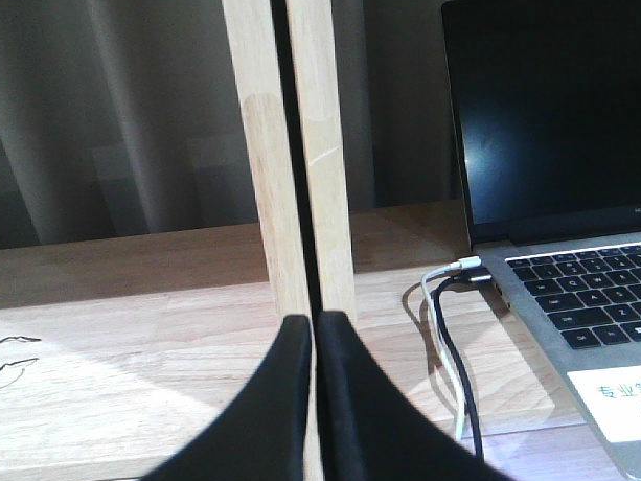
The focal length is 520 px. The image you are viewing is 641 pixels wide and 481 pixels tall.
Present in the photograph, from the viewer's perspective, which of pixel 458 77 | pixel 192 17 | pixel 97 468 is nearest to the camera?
pixel 97 468

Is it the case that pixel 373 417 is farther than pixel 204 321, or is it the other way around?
pixel 204 321

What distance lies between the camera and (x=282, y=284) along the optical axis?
0.199 m

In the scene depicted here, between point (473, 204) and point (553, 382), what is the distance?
0.171 meters

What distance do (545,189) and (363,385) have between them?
0.419 metres

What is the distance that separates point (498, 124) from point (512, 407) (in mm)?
243

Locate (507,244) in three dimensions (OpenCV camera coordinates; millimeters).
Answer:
(158, 3, 442)

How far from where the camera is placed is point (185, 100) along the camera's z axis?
23.17 inches

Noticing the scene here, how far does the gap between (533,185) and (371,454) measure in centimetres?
43.2

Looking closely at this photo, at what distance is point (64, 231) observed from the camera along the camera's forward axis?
0.632 m

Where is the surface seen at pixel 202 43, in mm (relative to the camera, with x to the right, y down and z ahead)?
(-130, -218, 563)

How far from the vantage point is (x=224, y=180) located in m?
0.631

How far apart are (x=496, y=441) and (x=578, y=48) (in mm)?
334

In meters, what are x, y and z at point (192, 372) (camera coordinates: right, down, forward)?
(-0.089, 0.092, 0.363)

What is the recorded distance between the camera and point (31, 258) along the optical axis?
0.551m

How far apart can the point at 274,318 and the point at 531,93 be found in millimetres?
290

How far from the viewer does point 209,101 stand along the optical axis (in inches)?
23.30

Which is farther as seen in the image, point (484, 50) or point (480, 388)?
point (484, 50)

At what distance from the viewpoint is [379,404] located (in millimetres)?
75

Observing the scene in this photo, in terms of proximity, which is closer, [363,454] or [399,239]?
[363,454]

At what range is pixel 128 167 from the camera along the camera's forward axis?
2.015 feet

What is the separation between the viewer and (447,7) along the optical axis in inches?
17.55

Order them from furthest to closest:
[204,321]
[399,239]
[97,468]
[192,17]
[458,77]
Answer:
1. [192,17]
2. [399,239]
3. [458,77]
4. [204,321]
5. [97,468]
